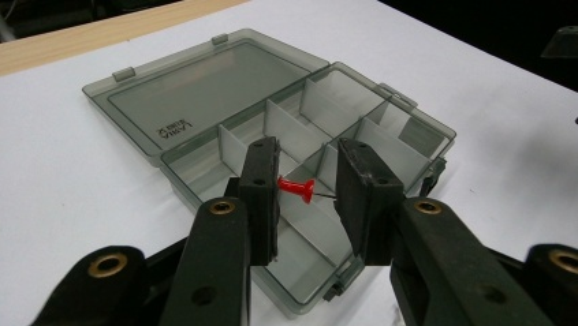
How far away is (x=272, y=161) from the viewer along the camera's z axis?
0.094 m

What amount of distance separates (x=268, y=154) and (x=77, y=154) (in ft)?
0.697

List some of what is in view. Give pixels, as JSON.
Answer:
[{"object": "red pushpin", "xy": [295, 187]}]

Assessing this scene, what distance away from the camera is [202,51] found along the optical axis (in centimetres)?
33.5

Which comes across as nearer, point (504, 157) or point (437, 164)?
point (437, 164)

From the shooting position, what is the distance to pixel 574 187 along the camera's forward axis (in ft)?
0.941

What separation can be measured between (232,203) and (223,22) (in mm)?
380

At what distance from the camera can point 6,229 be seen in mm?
189

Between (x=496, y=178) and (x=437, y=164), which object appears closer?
(x=437, y=164)

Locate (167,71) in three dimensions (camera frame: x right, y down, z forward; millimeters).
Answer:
(-125, -94, 303)

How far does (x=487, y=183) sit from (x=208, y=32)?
0.355m

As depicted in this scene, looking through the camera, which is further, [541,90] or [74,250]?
[541,90]

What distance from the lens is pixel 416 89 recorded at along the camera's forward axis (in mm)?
356

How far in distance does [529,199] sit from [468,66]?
0.726 ft

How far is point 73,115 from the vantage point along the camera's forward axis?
259 millimetres

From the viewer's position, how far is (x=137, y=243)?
7.72 inches

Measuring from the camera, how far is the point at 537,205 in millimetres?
265

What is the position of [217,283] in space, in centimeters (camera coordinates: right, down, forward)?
(-1.3, 2.2, 5.4)
